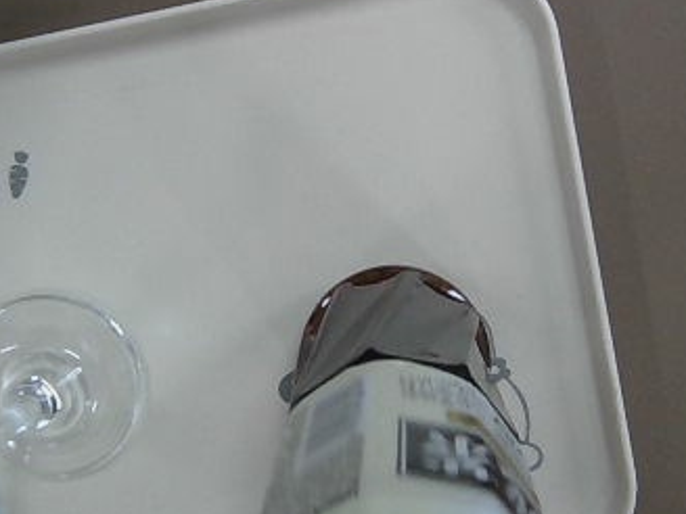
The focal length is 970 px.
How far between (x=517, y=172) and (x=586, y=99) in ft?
0.112

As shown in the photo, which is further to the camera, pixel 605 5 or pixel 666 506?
pixel 666 506

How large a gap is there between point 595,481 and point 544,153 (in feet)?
0.387

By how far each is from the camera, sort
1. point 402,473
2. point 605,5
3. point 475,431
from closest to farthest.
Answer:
1. point 402,473
2. point 475,431
3. point 605,5

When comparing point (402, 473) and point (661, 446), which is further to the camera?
point (661, 446)

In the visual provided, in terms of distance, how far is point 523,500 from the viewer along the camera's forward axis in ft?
0.639

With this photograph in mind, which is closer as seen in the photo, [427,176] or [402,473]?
[402,473]

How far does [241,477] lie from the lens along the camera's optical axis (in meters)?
0.359

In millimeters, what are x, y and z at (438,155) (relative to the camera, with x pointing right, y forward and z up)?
(33, 337, 36)

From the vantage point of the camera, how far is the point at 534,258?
0.341m

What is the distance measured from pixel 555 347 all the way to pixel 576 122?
0.080 metres

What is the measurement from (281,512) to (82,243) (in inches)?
7.12

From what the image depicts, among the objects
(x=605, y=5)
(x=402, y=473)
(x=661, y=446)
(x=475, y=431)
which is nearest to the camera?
(x=402, y=473)

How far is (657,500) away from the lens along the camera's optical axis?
35.3cm

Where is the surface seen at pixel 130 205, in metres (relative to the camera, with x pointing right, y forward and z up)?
(-0.077, 0.346, 0.019)

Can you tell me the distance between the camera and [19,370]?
35.7cm

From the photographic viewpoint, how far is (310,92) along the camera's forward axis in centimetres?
33.6

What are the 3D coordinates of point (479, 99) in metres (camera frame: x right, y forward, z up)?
(0.047, 0.333, 0.055)

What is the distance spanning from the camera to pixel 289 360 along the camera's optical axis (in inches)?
13.85

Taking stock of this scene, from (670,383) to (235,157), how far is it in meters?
0.173

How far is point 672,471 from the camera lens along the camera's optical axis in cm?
35.1

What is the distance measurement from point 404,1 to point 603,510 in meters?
0.192

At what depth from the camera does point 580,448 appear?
1.145 ft
